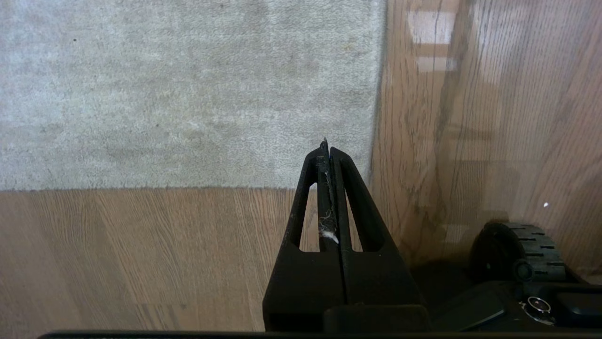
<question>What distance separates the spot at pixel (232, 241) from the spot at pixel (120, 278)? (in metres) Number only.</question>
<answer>0.270</answer>
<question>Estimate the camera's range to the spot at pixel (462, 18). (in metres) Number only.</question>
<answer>0.405</answer>
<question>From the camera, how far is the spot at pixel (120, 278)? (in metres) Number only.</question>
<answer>0.626</answer>
